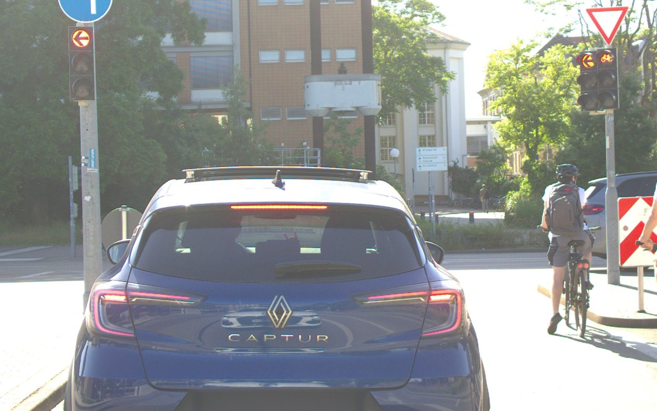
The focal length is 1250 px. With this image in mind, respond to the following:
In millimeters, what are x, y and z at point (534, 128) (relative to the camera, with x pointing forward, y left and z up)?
(79289, -13015, 4817)

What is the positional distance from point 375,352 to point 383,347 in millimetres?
46

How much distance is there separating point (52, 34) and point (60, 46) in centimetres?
121

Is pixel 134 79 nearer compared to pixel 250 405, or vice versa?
pixel 250 405

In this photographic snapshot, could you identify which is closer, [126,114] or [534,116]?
[126,114]

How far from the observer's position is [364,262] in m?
4.97

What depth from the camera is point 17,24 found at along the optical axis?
49.9 m

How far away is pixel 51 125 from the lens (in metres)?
50.8

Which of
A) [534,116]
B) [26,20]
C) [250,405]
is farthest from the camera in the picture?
[534,116]

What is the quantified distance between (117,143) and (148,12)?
5918mm

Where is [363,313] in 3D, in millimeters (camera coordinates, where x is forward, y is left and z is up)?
(4824, -135, -415)

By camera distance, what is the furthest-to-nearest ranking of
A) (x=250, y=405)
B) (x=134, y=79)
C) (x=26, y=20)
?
1. (x=134, y=79)
2. (x=26, y=20)
3. (x=250, y=405)

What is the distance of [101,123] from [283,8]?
96.5 ft

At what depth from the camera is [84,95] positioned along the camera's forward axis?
52927mm

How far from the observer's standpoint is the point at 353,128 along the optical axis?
220ft

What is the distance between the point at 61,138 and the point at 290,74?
30257mm

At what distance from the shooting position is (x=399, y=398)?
16.0ft

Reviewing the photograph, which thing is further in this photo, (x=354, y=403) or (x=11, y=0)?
(x=11, y=0)

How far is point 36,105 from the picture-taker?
51442 millimetres

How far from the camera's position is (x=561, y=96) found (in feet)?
248

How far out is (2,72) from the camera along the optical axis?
167 ft

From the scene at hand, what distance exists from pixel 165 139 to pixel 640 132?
23302 millimetres

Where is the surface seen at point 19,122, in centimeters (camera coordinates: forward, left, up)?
(5107, 1262, 338)
